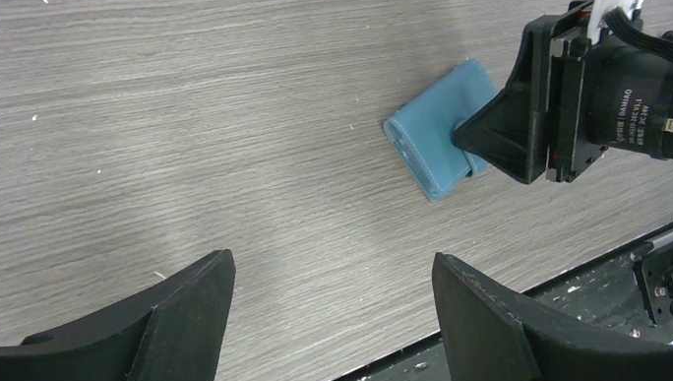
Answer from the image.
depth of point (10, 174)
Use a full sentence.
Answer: From where the picture was taken, point (10, 174) is about 24.1cm away.
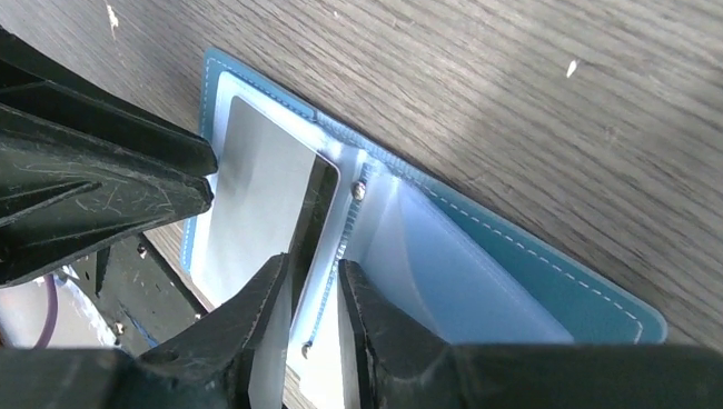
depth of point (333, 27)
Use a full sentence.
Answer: From where the picture was taken, point (333, 27) is about 13.5cm away.
